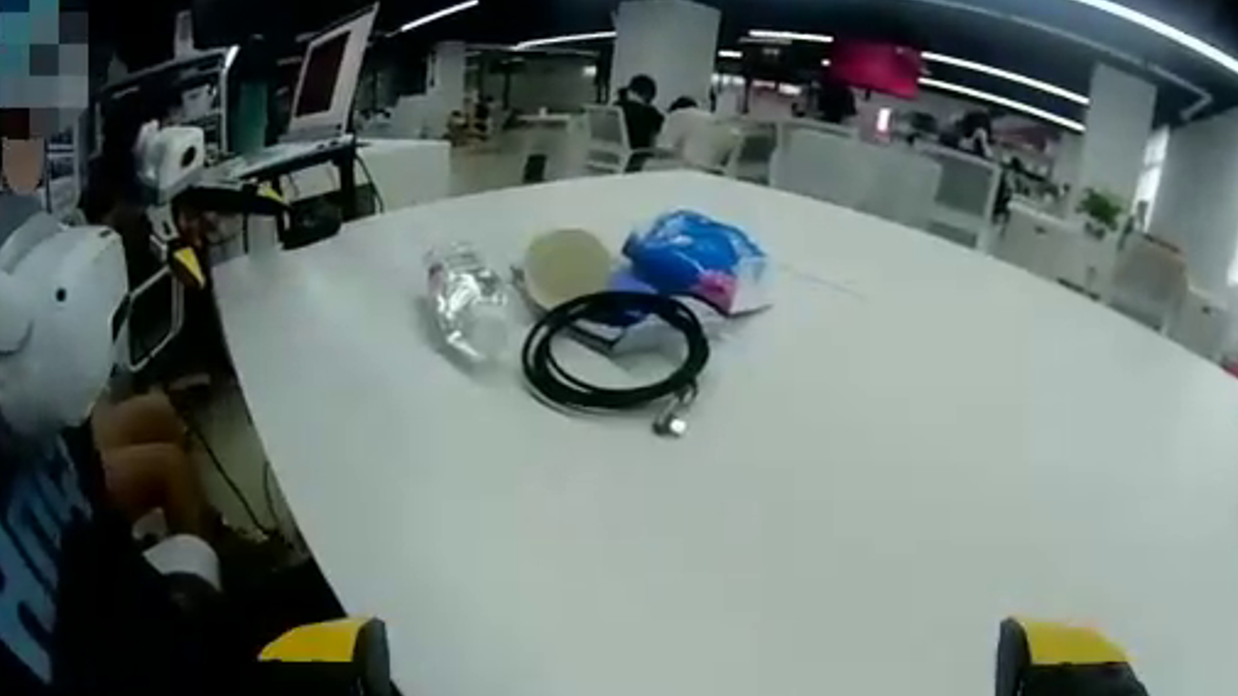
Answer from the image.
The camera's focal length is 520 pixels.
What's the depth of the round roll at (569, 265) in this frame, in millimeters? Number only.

397

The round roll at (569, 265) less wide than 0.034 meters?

nope

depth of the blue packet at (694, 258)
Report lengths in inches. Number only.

18.0

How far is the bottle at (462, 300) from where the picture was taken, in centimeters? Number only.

34.9

